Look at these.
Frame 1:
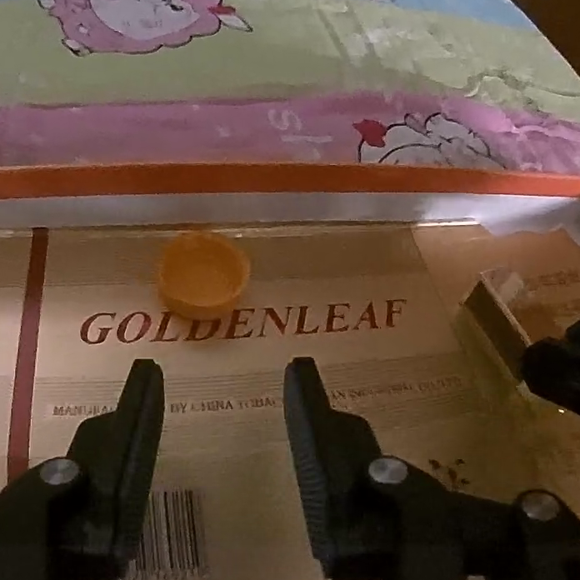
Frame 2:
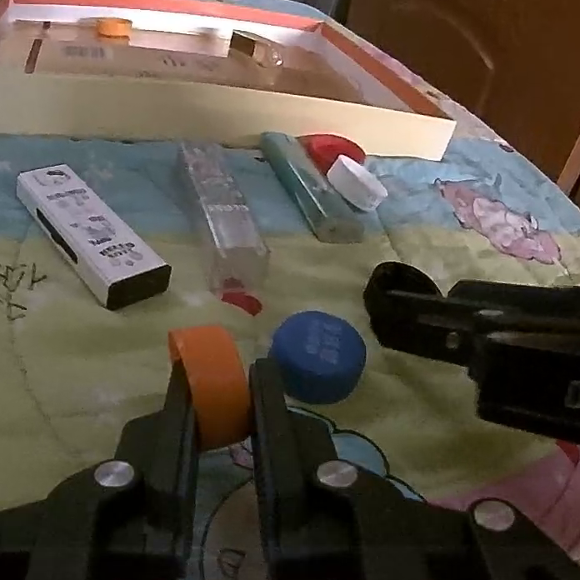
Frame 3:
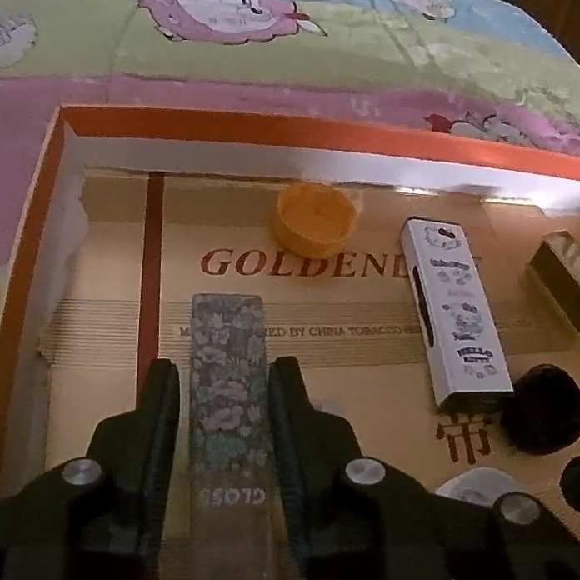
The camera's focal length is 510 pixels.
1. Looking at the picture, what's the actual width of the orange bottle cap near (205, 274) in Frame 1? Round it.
Close to 3 cm.
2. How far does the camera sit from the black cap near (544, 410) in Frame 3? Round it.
Maybe 14 cm.
